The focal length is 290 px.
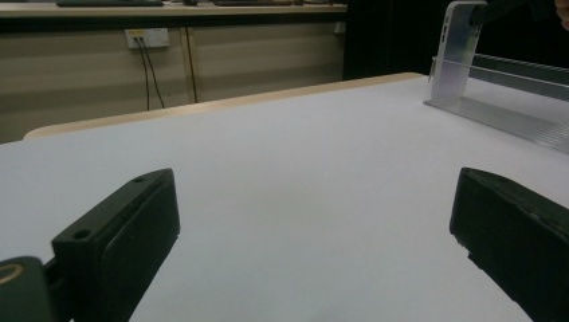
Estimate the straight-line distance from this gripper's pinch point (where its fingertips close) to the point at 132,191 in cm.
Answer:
6.2

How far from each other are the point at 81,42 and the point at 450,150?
1.380 m

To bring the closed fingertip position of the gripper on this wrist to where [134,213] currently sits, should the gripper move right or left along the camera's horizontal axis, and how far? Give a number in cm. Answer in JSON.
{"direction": "left", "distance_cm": 4.6}

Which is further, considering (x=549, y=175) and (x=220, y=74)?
(x=220, y=74)

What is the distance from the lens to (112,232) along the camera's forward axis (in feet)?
0.205

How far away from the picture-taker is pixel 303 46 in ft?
5.544

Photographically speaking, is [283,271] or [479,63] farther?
[479,63]

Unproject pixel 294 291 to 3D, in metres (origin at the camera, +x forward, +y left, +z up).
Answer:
(0.179, -0.006, -0.080)

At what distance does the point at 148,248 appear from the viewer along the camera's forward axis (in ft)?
0.250

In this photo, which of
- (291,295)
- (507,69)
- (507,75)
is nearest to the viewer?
(291,295)

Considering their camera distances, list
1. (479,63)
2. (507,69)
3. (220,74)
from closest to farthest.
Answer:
(507,69) → (479,63) → (220,74)

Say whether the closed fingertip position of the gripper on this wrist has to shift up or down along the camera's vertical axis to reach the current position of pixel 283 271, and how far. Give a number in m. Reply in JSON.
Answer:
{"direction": "down", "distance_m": 0.065}

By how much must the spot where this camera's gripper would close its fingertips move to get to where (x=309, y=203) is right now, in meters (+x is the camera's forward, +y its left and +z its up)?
(0.137, -0.011, -0.029)

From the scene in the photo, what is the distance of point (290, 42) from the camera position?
1.634 meters

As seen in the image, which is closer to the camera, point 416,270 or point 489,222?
point 489,222

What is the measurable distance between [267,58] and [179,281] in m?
1.575

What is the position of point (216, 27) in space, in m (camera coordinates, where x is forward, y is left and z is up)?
(1.409, 0.331, 0.650)

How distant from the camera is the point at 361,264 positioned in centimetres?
19.7

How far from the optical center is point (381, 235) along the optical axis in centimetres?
22.0

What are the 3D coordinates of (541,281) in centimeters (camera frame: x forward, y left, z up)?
(6.4, -5.7, -2.7)

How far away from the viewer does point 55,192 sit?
0.256 meters

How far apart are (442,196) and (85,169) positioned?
1.124 feet

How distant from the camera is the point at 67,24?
1115mm

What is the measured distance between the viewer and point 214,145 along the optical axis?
33.6 cm

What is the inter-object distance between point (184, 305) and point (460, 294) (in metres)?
0.168

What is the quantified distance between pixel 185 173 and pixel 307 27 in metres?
1.570

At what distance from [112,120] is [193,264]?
349mm
